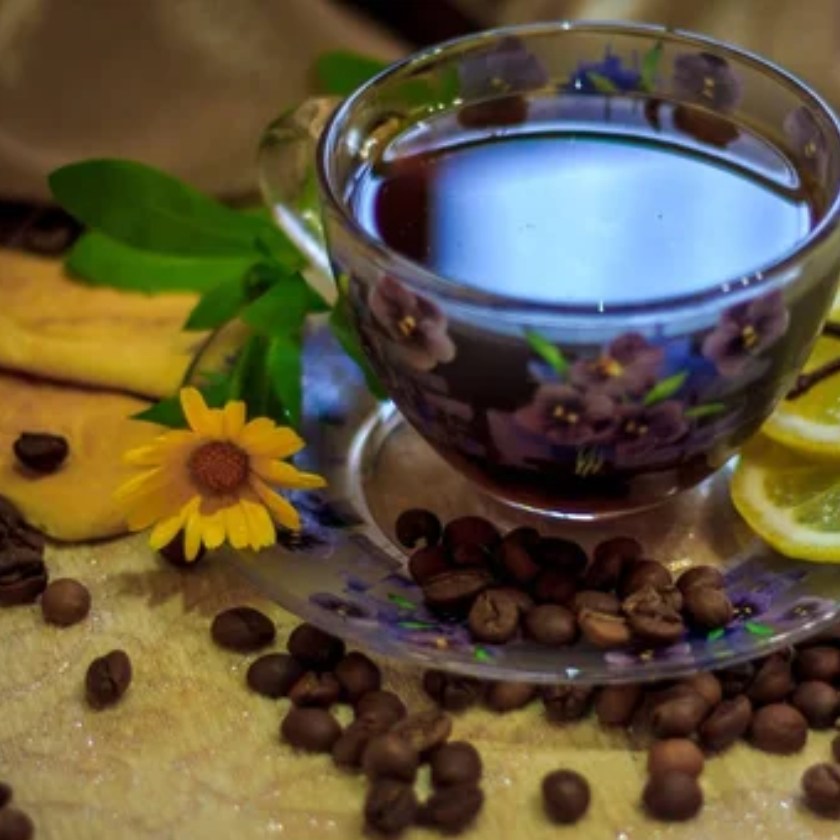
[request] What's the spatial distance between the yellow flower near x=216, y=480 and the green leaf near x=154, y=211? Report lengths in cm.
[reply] Roughly 7.1cm.
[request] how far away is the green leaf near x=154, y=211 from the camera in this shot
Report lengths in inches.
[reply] Around 19.8in.
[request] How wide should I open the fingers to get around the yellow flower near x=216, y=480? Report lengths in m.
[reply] Around 0.037m, I'd say.
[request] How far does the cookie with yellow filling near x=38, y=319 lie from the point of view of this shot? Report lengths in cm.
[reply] The camera is 51.7cm from the cookie with yellow filling near x=38, y=319.
